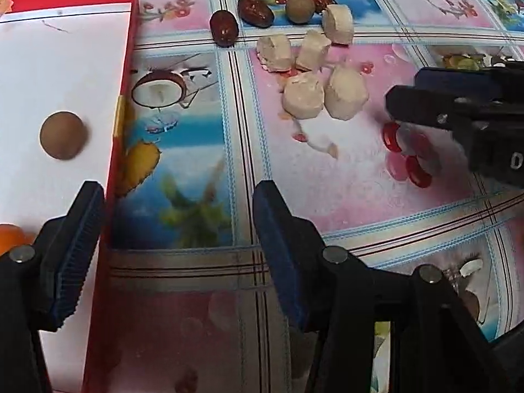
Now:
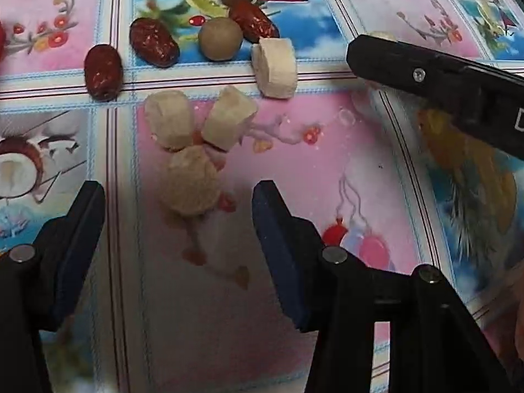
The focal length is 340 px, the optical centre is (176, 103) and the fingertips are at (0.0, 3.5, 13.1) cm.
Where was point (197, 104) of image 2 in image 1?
[292, 47]
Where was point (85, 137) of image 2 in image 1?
[215, 68]
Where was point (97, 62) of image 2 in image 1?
[222, 19]
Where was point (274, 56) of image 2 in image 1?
[338, 14]
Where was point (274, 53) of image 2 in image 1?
[338, 13]
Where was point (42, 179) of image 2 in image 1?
[186, 93]
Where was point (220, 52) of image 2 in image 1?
[302, 16]
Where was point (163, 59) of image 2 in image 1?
[264, 20]
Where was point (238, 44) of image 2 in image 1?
[312, 13]
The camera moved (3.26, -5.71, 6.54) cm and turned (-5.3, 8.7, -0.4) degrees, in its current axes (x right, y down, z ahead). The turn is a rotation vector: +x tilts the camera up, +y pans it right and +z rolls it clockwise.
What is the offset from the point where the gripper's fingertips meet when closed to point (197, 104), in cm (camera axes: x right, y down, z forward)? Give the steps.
Same point in image 1: (292, 47)
Lens distortion: small
Without the rotation = (292, 47) rotated by (5.3, -8.7, 0.4) degrees = (239, 18)
Shift in y = 18 - 104 = -86 px
Pixels from centre = 18 - 103 = -85 px
Depth = (focal length * move down - pixels from centre * move ahead) / shift = (340 * (-5.71) - (-85) * 6.54) / (-86) = (-1941.4 - (-555.9)) / (-86) = -1385.5 / (-86) = 16.1 cm
Right of the camera = (x - centre x) * depth / focal length = (197 - 176) * 16.1 / 340 = 1.0 cm
Down from the camera = (y - centre y) * depth / focal length = (104 - 103) * 16.1 / 340 = 0.0 cm
Offset = (right, down, depth) - fingertips = (1.0, 0.0, 16.1) - (0.0, 3.5, 13.1) = (1.0, -3.5, 3.0) cm
Would the fingertips close on that exact spot? no
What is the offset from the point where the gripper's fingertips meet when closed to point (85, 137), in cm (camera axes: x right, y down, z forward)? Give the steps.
Same point in image 1: (215, 68)
Lens distortion: small
Without the rotation = (215, 68) rotated by (5.3, -8.7, 0.4) degrees = (164, 36)
Shift in y = 36 - 137 = -101 px
Pixels from centre = 36 - 103 = -67 px
Depth = (focal length * move down - pixels from centre * move ahead) / shift = (340 * (-5.71) - (-67) * 6.54) / (-101) = (-1941.4 - (-438.18)) / (-101) = -1503.22 / (-101) = 14.9 cm
Right of the camera = (x - centre x) * depth / focal length = (85 - 176) * 14.9 / 340 = -4.0 cm
Down from the camera = (y - centre y) * depth / focal length = (137 - 103) * 14.9 / 340 = 1.5 cm
Offset = (right, down, depth) - fingertips = (-4.0, 1.5, 14.9) - (0.0, 3.5, 13.1) = (-4.0, -2.0, 1.8) cm
Would the fingertips close on that exact spot? no
